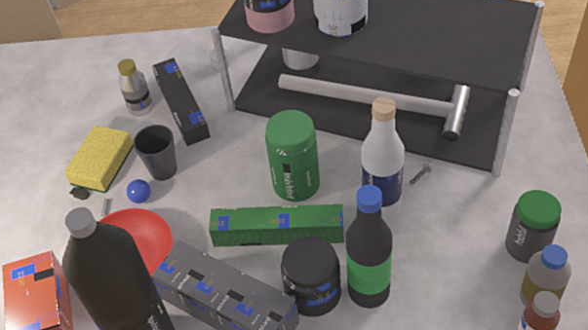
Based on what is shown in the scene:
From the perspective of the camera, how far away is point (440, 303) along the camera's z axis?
3.340 feet

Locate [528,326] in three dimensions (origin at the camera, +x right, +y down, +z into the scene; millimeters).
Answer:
(295, 204, 928)

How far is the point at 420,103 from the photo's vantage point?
1.21 metres

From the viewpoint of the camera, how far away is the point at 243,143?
4.026 ft

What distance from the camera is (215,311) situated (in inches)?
37.73

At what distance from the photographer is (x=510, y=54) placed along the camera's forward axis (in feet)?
3.44

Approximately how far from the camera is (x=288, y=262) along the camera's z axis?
967 millimetres

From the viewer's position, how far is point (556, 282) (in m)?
0.94

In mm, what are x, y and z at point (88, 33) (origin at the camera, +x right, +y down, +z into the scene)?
(-718, -459, 2477)

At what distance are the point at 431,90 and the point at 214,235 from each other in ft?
1.53

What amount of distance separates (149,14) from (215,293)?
5.726 ft

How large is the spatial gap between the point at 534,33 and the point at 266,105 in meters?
0.46

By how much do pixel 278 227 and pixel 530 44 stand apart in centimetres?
50.6

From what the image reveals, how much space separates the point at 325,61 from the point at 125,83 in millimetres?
364

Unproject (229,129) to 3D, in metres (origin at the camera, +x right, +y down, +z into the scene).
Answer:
(-0.112, -0.061, 1.249)

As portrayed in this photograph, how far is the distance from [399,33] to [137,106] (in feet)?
1.57

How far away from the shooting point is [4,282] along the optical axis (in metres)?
1.01

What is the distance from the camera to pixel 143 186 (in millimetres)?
1141
